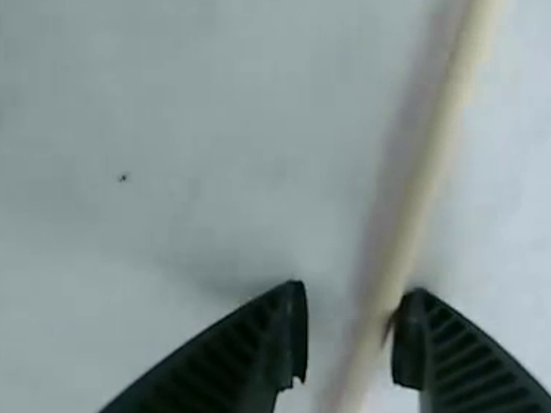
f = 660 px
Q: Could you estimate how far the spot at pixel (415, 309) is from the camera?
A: The range from the camera to the spot at pixel (415, 309) is 12.2 cm.
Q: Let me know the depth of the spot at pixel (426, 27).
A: The z-distance from the camera to the spot at pixel (426, 27) is 11.4 cm.
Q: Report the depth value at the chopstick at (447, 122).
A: From the lens, the chopstick at (447, 122) is about 12.0 cm away.
